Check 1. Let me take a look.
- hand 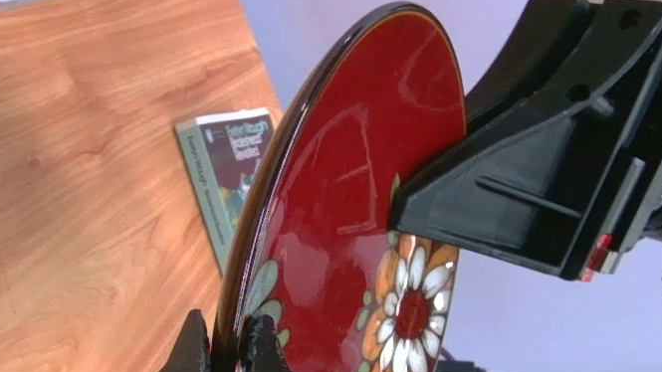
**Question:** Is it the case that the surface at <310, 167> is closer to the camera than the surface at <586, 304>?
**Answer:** yes

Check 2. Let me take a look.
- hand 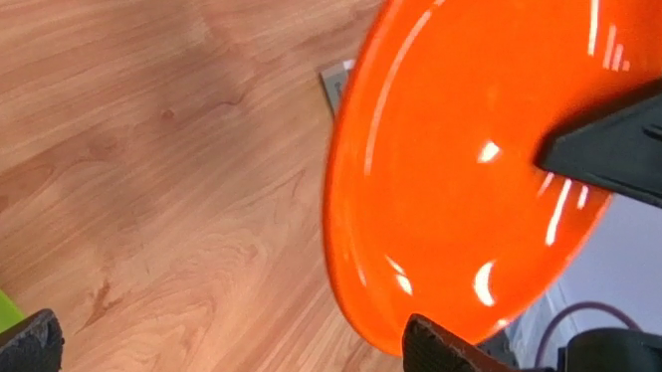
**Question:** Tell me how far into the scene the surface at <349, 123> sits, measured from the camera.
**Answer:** approx. 6.3 in

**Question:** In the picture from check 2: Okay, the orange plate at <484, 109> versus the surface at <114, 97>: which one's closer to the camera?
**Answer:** the orange plate at <484, 109>

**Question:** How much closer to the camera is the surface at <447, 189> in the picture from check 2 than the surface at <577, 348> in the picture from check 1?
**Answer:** 23.9 in

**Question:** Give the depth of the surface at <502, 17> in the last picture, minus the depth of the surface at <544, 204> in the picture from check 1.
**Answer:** -1.9 in

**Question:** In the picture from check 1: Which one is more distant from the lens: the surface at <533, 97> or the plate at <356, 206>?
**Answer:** the surface at <533, 97>

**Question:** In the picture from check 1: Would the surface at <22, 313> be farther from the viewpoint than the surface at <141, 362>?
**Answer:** no

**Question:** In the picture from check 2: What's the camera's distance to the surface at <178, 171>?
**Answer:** approx. 13.2 in

